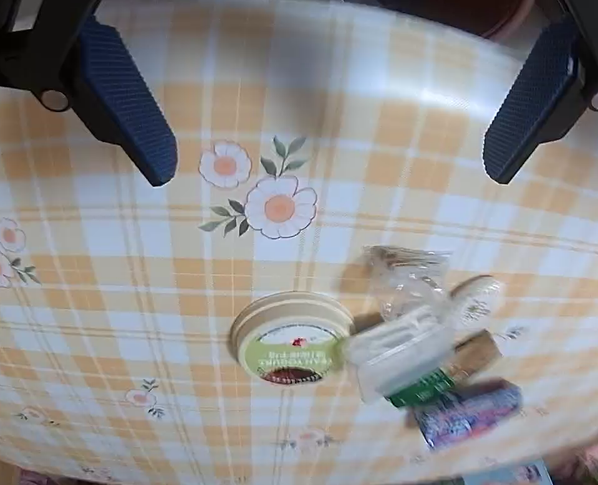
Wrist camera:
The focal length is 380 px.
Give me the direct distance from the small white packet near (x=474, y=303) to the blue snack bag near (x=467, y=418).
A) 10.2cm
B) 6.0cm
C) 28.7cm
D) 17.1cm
D

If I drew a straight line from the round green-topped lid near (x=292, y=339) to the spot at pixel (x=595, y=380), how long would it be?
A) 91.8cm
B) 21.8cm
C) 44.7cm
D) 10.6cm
C

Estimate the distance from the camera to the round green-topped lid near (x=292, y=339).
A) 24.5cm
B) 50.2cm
A

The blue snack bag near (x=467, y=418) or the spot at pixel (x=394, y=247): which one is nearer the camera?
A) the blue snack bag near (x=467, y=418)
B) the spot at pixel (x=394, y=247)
B

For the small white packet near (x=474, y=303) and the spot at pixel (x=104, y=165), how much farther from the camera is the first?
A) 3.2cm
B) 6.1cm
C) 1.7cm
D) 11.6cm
B

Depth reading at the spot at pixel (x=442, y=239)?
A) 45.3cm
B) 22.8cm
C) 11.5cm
B

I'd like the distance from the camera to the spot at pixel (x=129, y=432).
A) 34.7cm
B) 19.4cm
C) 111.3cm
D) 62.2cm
A

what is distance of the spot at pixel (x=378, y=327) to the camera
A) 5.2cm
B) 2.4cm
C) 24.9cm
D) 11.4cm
C

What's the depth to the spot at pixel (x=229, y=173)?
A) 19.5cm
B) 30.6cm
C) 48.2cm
A

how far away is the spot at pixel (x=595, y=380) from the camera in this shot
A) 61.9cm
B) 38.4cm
B

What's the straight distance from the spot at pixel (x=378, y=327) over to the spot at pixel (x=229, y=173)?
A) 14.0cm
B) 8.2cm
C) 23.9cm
A

